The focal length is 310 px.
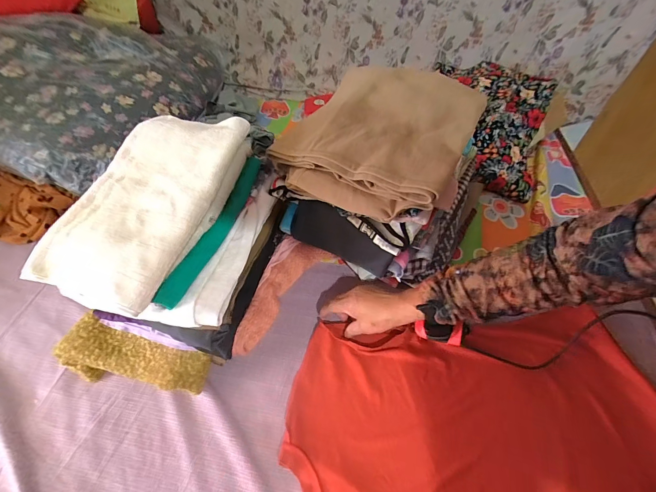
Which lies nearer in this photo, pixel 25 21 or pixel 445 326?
pixel 445 326

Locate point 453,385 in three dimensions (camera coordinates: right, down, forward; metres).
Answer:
(0.196, 0.219, 0.483)

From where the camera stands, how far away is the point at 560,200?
29.60 inches

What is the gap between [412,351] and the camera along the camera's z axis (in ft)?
1.679

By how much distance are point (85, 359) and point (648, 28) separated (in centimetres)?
164.0

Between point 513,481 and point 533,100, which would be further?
point 533,100

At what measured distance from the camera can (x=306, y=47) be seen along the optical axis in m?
1.107

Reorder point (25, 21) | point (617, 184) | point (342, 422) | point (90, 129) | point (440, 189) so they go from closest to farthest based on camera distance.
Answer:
point (440, 189), point (342, 422), point (90, 129), point (25, 21), point (617, 184)

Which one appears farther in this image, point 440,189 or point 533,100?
point 533,100

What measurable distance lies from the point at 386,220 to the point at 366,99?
9.03 inches

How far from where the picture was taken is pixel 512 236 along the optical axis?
2.311ft

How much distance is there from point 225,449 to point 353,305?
27.5 cm

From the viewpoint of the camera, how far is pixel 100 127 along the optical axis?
0.775 m

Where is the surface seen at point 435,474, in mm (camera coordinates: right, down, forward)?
(144, 307, 414)

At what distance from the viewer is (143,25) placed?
1.071 metres

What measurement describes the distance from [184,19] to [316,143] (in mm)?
1057

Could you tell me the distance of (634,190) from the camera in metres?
1.452

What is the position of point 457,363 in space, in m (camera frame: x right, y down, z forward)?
(0.211, 0.191, 0.501)

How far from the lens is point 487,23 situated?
970mm

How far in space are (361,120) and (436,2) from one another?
2.531ft

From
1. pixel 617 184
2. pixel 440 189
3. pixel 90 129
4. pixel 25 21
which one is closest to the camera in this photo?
pixel 440 189

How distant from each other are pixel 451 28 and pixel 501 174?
584mm

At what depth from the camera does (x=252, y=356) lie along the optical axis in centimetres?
52.0
